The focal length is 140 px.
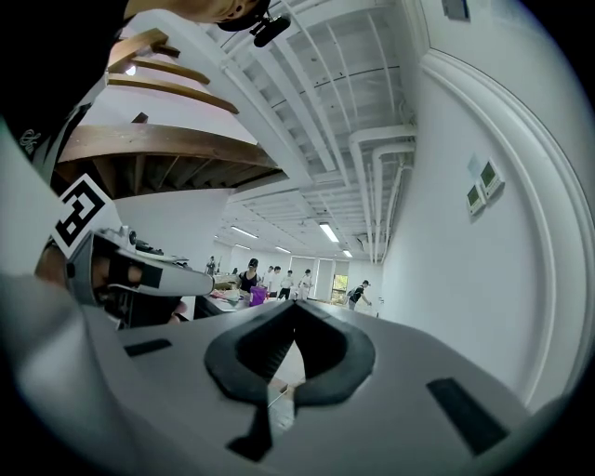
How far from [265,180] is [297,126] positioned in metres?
0.933

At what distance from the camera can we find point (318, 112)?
2.629ft

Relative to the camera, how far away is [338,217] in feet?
9.560

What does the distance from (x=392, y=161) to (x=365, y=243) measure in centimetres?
273.9

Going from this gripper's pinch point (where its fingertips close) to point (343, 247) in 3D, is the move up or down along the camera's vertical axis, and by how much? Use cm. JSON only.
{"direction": "down", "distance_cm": 40.0}

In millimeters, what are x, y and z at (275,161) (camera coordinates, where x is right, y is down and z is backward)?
(-226, -778, -1439)

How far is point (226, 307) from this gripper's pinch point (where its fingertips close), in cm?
113.0

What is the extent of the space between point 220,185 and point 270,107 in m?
1.525

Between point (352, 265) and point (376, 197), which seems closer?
point (376, 197)

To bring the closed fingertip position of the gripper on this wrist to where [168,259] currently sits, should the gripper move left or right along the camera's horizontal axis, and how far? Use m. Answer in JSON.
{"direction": "left", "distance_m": 0.866}

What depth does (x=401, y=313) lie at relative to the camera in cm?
128.6

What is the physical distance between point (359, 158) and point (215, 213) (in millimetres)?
2253

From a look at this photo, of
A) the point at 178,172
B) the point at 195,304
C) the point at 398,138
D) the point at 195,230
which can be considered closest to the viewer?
the point at 398,138

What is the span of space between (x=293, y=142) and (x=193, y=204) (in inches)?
66.79

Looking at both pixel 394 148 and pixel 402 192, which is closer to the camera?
pixel 394 148

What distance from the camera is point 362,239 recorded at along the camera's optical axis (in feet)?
11.278

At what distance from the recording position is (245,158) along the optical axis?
44.10 inches

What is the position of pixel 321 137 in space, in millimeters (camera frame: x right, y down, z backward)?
(212, -801, -1042)

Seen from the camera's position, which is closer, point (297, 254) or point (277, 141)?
point (277, 141)

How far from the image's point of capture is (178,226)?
1653 mm

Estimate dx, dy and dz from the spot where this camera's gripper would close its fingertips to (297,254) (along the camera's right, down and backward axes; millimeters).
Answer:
(65, 672, -4354)

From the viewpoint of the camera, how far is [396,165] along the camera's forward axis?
1062 millimetres

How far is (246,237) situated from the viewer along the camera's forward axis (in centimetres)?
383.3

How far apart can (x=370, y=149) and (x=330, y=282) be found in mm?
3898

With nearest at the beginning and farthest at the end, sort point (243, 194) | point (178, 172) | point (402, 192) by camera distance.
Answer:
point (178, 172) → point (402, 192) → point (243, 194)

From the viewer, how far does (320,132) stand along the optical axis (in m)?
1.034

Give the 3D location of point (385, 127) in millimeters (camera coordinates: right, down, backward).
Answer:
(641, -748, -765)
